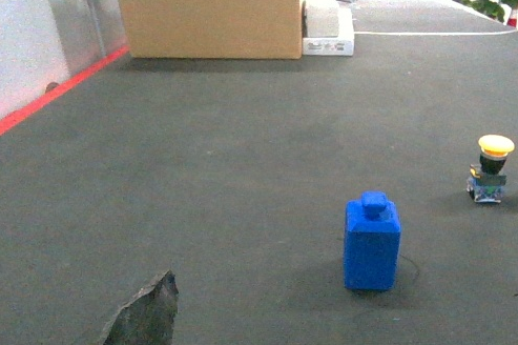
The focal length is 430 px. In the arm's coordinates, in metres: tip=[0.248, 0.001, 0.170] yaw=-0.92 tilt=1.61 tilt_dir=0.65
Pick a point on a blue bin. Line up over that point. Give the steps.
Blue bin: pixel (372, 229)
Where the gripper would land: below the image
Offset right in the image ≈ 0.045 m
Offset up in the image ≈ 0.224 m
Image right, in the arm's axes = (cos(yaw), sin(yaw)) = (cos(-0.92), sin(-0.92)) = (0.606, -0.796)
Image up, in the arm's axes = (-sin(yaw), cos(yaw)) = (0.796, 0.606)
Move = offset right · image right + offset up · image up = 0.045 · (0.606, -0.796) + 0.224 · (0.796, 0.606) = (0.206, 0.100) m
Target = tip + move = (0.248, 0.001) + (0.206, 0.100) = (0.454, 0.101) m
Length of the move = √(0.206² + 0.100²) = 0.229 m
Lined up to begin with (within 0.02 m)? 0.229 ≥ 0.02, so no
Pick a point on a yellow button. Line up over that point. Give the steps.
Yellow button: pixel (496, 145)
Where the gripper would land: below the image
Offset right in the image ≈ 0.205 m
Offset up in the image ≈ 0.371 m
Image right, in the arm's axes = (cos(yaw), sin(yaw)) = (cos(-0.92), sin(-0.92)) = (0.606, -0.796)
Image up, in the arm's axes = (-sin(yaw), cos(yaw)) = (0.796, 0.606)
Move = offset right · image right + offset up · image up = 0.205 · (0.606, -0.796) + 0.371 · (0.796, 0.606) = (0.420, 0.062) m
Target = tip + move = (0.248, 0.001) + (0.420, 0.062) = (0.668, 0.063) m
Length of the move = √(0.420² + 0.062²) = 0.425 m
Lined up to begin with (within 0.02 m)? 0.425 ≥ 0.02, so no
